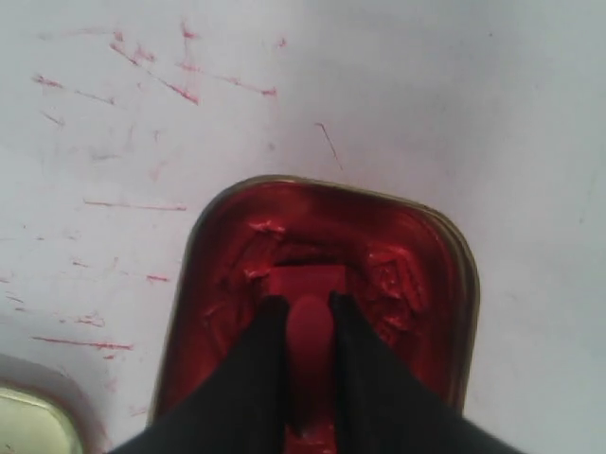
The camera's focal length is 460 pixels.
Kindly provide the distance between pixel [101, 204] and the red stamp at [308, 326]. In cm, please. Just the number.
Answer:
12.5
Less than 40 cm from the camera: is that where pixel [30, 320] is? (yes/no)
Answer:
Yes
Give the 3D distance separating the rectangular ink tin at [417, 274] and pixel [30, 86]. In cm, please. Just the number.
Answer:
16.6
The red stamp at [308, 326] and the rectangular ink tin at [417, 274]: which one is nearer to the camera?
Answer:
red stamp
distance from camera to pixel [278, 317] in cm? Just the number.
Answer:
10.1
depth of pixel [101, 204]
In cm, please. Just the number.
Answer:
18.8
Q: distance between pixel [155, 410] and pixel [98, 124] in cm? Just the number.
Answer:
11.2
Estimate the distance between the camera and pixel [30, 86]. In cm, please. Just the number.
Answer:
18.9
